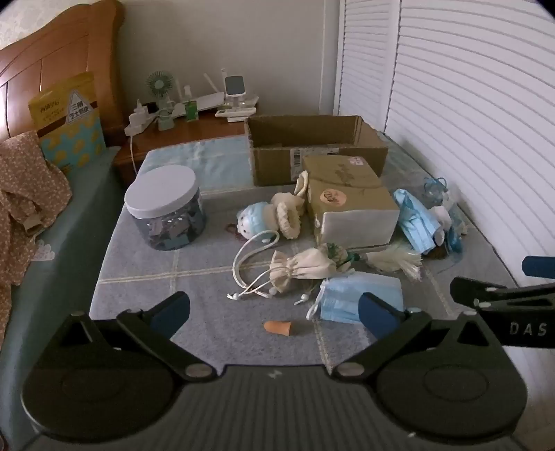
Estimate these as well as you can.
Q1. How do pixel (x=205, y=244) and pixel (x=304, y=107) compare, which is closer to the camera?
A1. pixel (x=205, y=244)

Q2. What is the depth separation between pixel (x=368, y=269) and pixel (x=213, y=57), the farther of the two in m?
A2. 0.539 m

Q3. Distance of pixel (x=102, y=275) from the lens in m?
A3. 0.284 m

Q4. How far back from the lens is pixel (x=192, y=37) in m?
A4. 0.749 m

Q5. What's the distance from my viewpoint to pixel (x=231, y=298) in m?
A5. 0.264 m

Q6. Estimate the real-world distance between pixel (x=213, y=57) and pixel (x=102, y=275). Answer in m.
A6. 0.920 m

Q7. dist pixel (x=231, y=298) to pixel (x=192, y=37) in m?
A7. 0.993 m

